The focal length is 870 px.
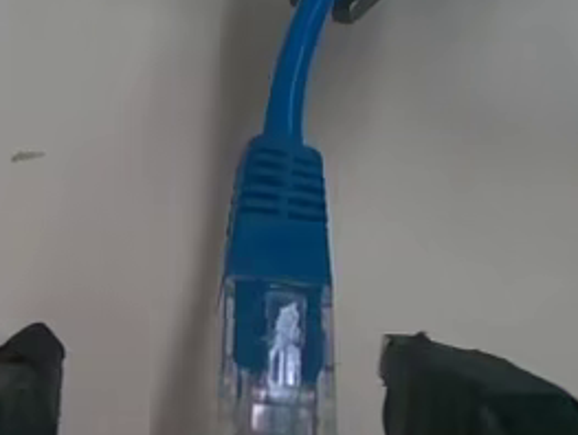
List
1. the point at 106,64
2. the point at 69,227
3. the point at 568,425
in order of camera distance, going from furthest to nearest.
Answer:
the point at 106,64 > the point at 69,227 > the point at 568,425

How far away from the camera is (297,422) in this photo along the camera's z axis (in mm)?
82

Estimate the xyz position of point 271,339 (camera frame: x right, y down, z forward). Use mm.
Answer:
(-2, 13, 90)

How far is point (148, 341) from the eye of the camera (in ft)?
0.508

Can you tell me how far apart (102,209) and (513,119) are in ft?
0.308

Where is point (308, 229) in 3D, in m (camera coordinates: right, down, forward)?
(0.002, 0.001, 0.101)

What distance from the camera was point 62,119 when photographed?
19.0cm

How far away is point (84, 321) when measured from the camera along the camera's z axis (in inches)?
6.15

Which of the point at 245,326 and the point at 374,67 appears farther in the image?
the point at 374,67

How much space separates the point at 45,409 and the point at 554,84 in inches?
6.08

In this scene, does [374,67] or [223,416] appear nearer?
[223,416]

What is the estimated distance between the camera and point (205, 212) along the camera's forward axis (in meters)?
0.177

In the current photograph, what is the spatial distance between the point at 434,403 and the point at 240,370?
0.069 feet

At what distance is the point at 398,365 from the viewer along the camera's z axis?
0.105 metres

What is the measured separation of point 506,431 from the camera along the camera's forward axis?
0.254 feet

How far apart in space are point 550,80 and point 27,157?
0.121m

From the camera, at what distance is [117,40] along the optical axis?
0.685 feet

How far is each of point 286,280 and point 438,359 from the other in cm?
1.9

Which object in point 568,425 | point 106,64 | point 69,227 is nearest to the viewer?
point 568,425

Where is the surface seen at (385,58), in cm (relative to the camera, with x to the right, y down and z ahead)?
(2.2, -3.7, 21.3)

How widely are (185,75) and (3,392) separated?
5.07 inches

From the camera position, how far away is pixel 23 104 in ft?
0.628

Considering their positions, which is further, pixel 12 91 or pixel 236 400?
pixel 12 91
